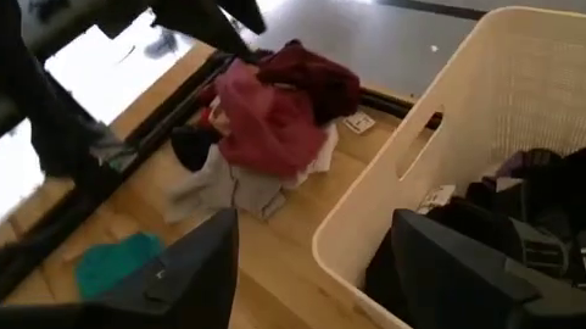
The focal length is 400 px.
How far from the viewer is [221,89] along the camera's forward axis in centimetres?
62.0

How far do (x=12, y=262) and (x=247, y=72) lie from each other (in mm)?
517

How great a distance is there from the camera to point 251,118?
551mm

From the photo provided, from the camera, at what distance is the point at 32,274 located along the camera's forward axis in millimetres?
659

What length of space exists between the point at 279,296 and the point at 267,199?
14.1cm

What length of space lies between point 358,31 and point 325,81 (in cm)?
170.9

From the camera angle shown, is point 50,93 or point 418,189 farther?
point 50,93

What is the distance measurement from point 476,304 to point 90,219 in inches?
29.18

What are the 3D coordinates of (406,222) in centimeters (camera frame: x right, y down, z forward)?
(2.7, 1.4, 9.5)

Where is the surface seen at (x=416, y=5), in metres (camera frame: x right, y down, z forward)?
(0.670, -0.867, 2.136)

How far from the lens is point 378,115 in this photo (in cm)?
62.0

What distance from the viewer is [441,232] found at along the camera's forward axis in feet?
0.291

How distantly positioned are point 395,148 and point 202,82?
1.905ft

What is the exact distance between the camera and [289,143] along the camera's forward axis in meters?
0.559

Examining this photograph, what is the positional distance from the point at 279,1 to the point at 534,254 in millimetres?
2600

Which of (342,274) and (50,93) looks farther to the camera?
(50,93)

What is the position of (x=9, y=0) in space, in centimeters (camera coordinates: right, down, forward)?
(-32.6, -18.8, 43.9)

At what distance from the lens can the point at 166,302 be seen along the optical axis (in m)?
0.058

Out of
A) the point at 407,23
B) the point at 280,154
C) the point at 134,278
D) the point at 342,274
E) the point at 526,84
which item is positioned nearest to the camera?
the point at 134,278

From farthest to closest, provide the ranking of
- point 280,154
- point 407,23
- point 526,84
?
point 407,23
point 280,154
point 526,84

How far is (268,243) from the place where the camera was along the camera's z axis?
55.4cm

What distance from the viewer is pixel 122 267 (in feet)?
1.963
